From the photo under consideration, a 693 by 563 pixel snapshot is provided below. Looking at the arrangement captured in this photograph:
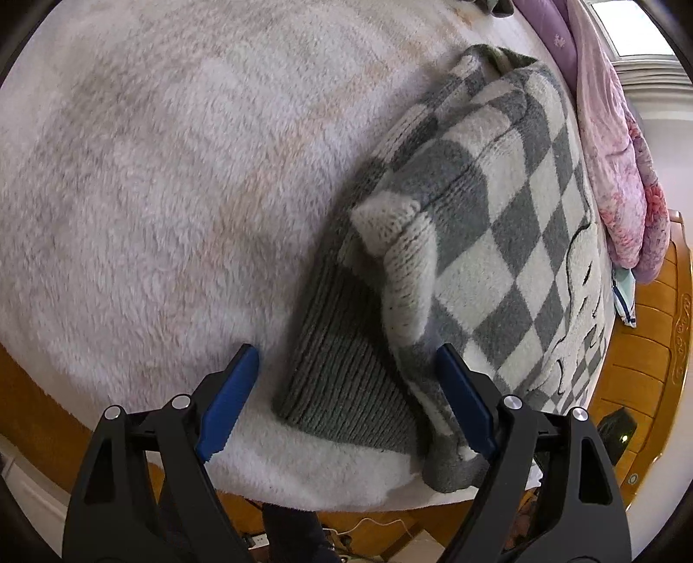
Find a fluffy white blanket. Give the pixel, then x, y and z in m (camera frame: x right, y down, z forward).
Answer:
(165, 182), at (-0.086, -0.045, 0.097)

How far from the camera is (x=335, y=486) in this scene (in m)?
0.153

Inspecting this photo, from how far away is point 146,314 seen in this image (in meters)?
0.100

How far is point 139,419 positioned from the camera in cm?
6.1

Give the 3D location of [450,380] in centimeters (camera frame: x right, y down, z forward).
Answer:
(5.1, 5.1, 11.9)

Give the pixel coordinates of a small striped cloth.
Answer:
(624,299)

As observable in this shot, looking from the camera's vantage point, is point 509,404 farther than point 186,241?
No

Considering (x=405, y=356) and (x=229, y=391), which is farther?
(x=405, y=356)

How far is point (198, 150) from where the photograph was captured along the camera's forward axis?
0.336 ft

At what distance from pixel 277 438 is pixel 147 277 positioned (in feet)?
0.378

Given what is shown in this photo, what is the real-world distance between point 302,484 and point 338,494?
0.038 meters

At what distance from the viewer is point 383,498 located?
7.14 inches

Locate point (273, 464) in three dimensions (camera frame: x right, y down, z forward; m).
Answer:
(-0.046, 0.116, 0.132)

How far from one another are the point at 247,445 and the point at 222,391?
69 millimetres

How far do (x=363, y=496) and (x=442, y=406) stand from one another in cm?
11.2

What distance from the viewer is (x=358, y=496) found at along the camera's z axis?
165 mm

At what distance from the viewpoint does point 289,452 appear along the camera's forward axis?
13.8cm

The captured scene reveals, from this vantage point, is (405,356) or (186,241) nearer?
(186,241)

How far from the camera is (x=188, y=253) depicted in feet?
0.355
